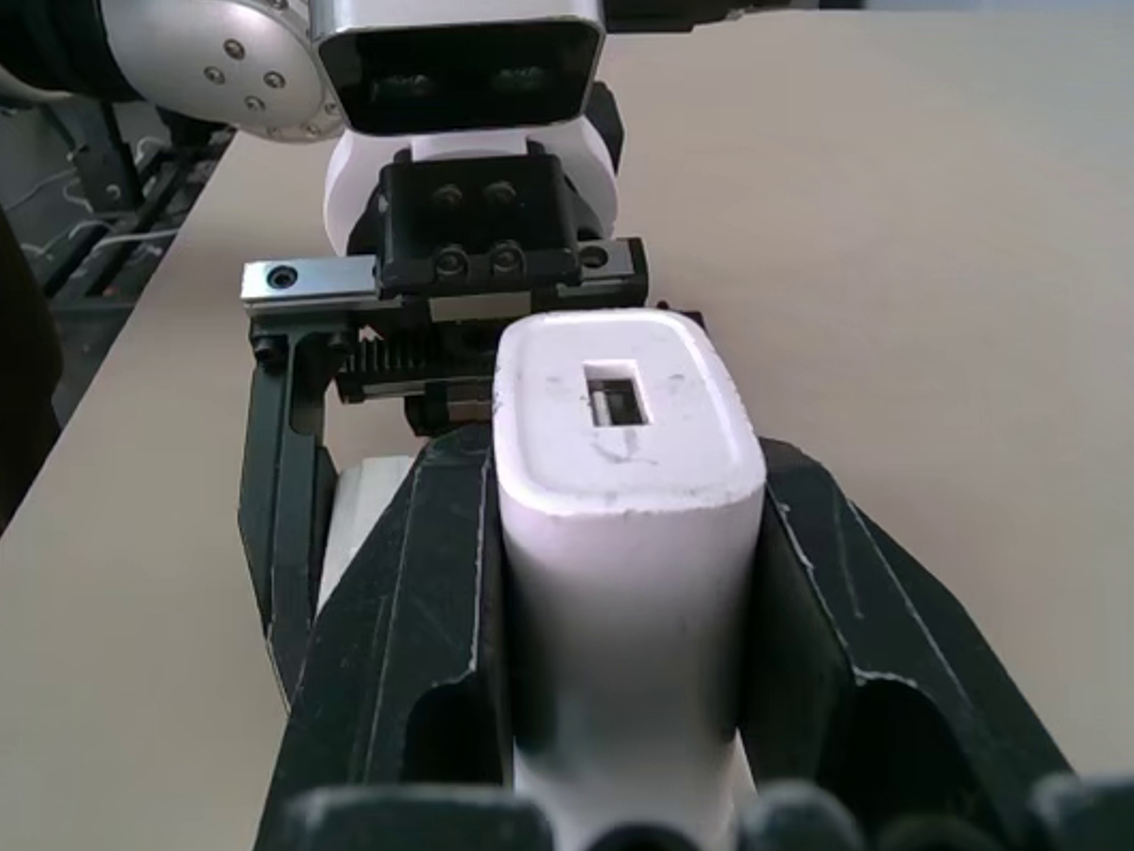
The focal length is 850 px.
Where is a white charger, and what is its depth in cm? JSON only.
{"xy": [627, 460], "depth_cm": 7.2}
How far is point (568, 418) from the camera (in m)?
0.077
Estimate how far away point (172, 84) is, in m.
0.226
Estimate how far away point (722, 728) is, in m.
0.079
